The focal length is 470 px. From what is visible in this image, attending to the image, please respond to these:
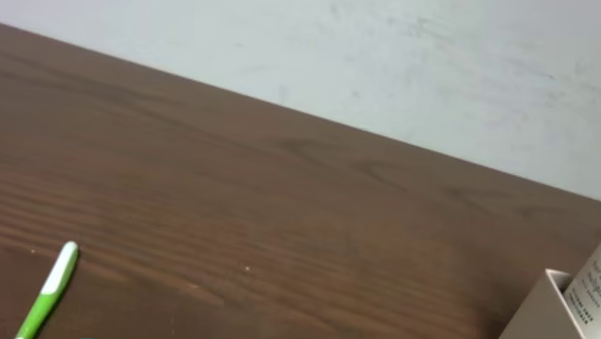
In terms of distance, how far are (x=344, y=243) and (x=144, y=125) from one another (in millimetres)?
240

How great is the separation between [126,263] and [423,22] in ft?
1.364

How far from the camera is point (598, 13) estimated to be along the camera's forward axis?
51.0cm

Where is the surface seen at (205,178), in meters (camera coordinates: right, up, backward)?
(-0.084, -0.009, -0.440)

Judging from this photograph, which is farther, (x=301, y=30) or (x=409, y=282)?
(x=301, y=30)

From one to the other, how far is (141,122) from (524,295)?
16.03 inches

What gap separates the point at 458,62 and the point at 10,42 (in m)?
0.518

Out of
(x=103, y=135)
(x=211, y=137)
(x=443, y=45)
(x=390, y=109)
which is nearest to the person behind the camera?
(x=103, y=135)

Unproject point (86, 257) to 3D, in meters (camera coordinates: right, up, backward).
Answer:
(-0.140, -0.059, -0.326)

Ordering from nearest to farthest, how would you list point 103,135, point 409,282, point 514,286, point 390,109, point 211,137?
1. point 409,282
2. point 514,286
3. point 103,135
4. point 211,137
5. point 390,109

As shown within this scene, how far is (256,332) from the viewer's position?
0.299 meters

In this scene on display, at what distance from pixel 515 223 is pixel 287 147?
274mm

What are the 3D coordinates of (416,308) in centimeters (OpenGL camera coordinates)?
(9.1, -10.8, -34.9)

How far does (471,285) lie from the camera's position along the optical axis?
1.276 ft

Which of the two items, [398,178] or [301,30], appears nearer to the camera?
[398,178]

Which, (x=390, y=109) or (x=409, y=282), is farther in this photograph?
(x=390, y=109)

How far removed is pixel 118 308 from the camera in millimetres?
295

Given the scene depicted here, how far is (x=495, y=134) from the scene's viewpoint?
599 millimetres

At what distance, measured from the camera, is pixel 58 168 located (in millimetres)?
403

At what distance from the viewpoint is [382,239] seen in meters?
0.418

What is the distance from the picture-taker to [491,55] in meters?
0.552

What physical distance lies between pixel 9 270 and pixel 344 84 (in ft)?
1.354

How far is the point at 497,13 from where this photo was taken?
0.530m
